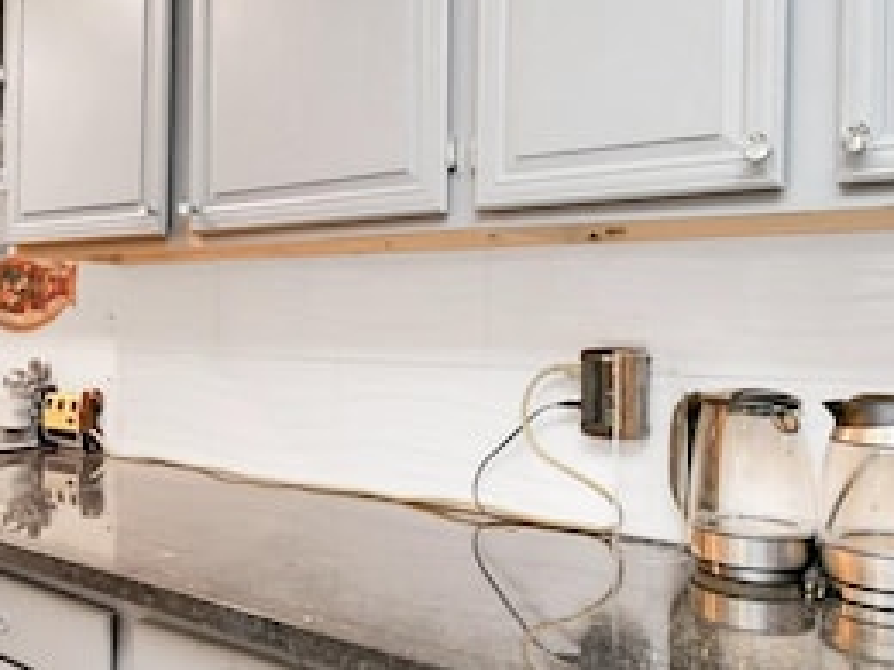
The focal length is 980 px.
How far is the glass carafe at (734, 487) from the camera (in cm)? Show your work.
Edges: (743, 387), (743, 584)
Real size ≈ 28.8 cm
Size in pixels = 584 - 387 = 197 px
Distance from the camera = focal length × real size / size in pixels = 980 × 28.8 / 197 = 143.3 cm
